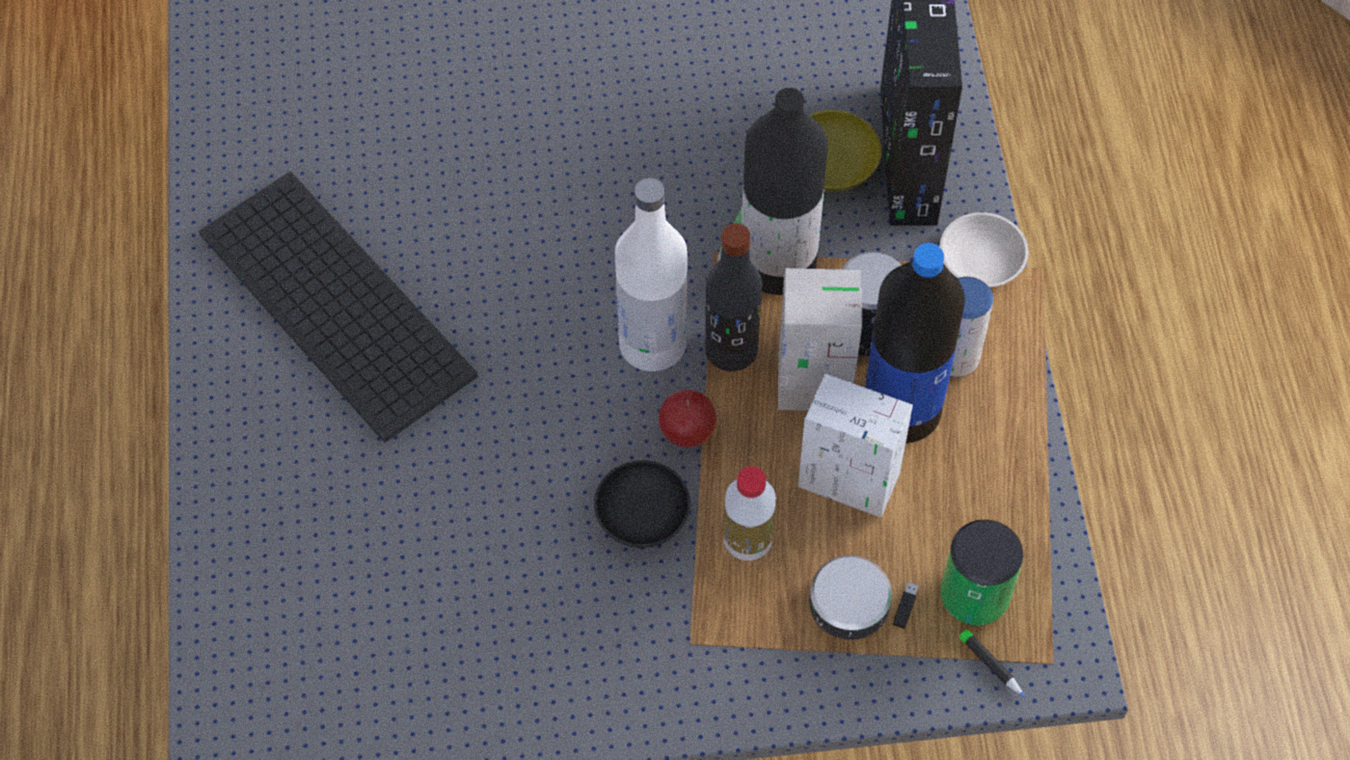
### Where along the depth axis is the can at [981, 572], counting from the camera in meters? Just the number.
2.25

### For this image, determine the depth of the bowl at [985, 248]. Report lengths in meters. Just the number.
2.57

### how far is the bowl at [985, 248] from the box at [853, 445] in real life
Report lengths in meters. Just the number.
0.39

